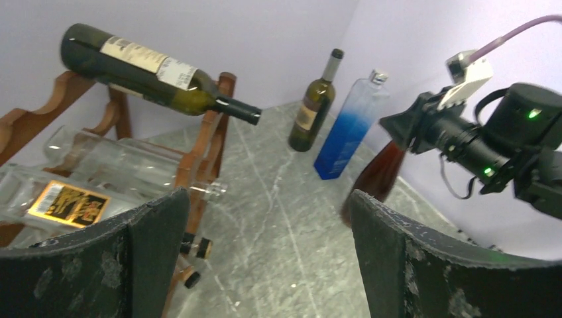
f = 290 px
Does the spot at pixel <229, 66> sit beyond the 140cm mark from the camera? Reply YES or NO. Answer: NO
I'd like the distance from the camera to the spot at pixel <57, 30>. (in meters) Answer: 0.462m
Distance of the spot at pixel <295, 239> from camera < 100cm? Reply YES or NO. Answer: YES
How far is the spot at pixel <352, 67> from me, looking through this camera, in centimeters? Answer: 92.5cm
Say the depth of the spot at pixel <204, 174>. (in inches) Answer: 19.4in
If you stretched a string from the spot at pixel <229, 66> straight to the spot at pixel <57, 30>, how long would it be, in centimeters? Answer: 35.6cm
